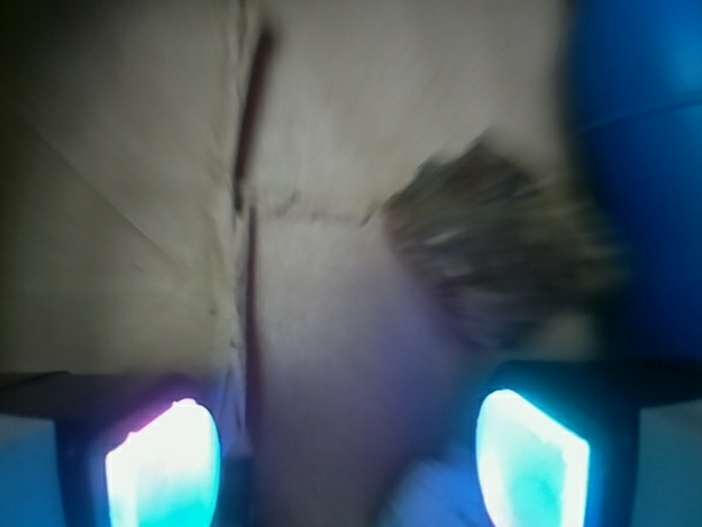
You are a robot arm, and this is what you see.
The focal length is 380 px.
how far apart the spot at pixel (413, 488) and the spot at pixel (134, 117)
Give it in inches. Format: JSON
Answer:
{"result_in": 4}
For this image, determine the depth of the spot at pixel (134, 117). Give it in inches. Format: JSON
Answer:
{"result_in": 3}
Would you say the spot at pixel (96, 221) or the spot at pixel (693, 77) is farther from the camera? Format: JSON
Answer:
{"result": "spot at pixel (96, 221)"}
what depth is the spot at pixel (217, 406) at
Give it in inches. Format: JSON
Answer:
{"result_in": 3}
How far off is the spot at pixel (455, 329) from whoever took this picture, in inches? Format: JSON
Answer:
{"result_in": 3}
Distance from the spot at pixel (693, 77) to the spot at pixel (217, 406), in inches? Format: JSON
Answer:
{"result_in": 4}
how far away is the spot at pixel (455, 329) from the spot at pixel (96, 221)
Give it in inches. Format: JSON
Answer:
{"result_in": 3}
